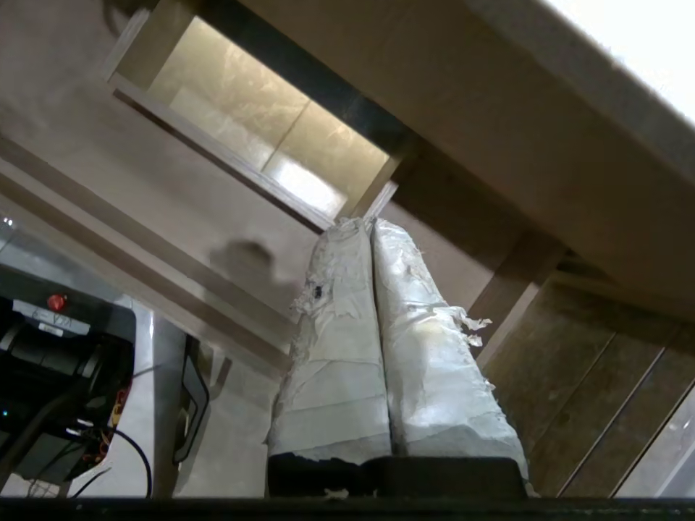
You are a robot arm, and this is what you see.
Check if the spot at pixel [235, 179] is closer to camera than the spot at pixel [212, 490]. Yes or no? Yes
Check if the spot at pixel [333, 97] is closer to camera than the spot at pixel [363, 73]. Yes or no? No
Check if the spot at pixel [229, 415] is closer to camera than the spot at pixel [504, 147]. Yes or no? No
